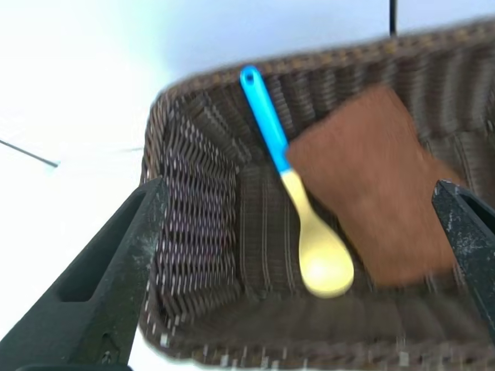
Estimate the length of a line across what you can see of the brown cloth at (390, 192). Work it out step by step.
Actual size ≈ 13.1 cm
Edge pixels: (332, 112), (445, 269)
Size in pixels = √((445 - 332)² + (269 - 112)²) = 193 px
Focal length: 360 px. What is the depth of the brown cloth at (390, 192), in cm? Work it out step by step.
Depth = focal length × actual size / size in pixels = 360 × 13.1 / 193 = 24.4 cm
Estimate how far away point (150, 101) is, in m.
0.325
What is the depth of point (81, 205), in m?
0.419
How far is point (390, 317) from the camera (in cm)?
23.6
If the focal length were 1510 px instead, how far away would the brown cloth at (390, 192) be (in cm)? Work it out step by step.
Depth = focal length × actual size / size in pixels = 1510 × 13.1 / 193 = 102.5 cm
